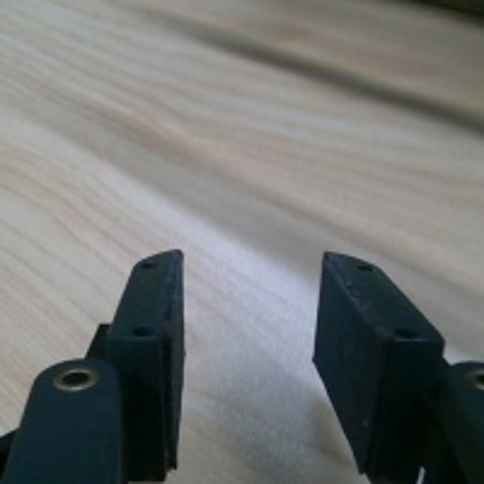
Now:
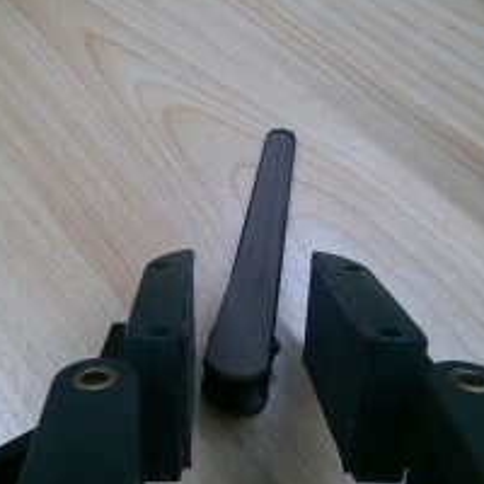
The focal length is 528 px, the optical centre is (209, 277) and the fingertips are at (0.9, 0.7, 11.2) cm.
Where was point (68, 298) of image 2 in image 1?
out of view
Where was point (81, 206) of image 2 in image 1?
out of view
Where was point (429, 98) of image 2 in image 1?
[83, 84]
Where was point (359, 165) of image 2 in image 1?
[25, 141]
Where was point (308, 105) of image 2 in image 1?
out of view
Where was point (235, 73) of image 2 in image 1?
out of view
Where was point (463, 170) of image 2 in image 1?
[94, 126]
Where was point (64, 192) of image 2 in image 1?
out of view
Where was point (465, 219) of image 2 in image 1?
[89, 156]
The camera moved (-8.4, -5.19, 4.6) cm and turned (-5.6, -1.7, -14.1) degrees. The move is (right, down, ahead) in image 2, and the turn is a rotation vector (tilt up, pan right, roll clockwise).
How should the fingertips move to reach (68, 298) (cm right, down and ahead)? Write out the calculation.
Same point in image 1: out of view, so can't triangulate
Depth by eye ≈ 11.9 cm
Right of the camera = (x − centre x) × depth ÷ focal length = (68 − 209) × 11.9 ÷ 528 = -3.2 cm
Down from the camera = (y − centre y) × depth ÷ focal length = (298 − 277) × 11.9 ÷ 528 = 0.5 cm
Offset = (right, down, depth) − fingertips = (-3.2, 0.5, 11.9) − (0.9, 0.7, 11.2) = (-4.1, -0.2, 0.7) cm
Would the fingertips close on that exact spot? maybe
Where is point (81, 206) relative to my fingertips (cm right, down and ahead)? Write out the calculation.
Same point in image 1: out of view, so can't triangulate
Depth by eye ≈ 13.4 cm
Right of the camera = (x − centre x) × depth ÷ focal length = (81 − 209) × 13.4 ÷ 528 = -3.2 cm
Down from the camera = (y − centre y) × depth ÷ focal length = (206 − 277) × 13.4 ÷ 528 = -1.8 cm
Offset = (right, down, depth) − fingertips = (-3.2, -1.8, 13.4) − (0.9, 0.7, 11.2) = (-4.1, -2.5, 2.2) cm
Would the fingertips close on that exact spot? no
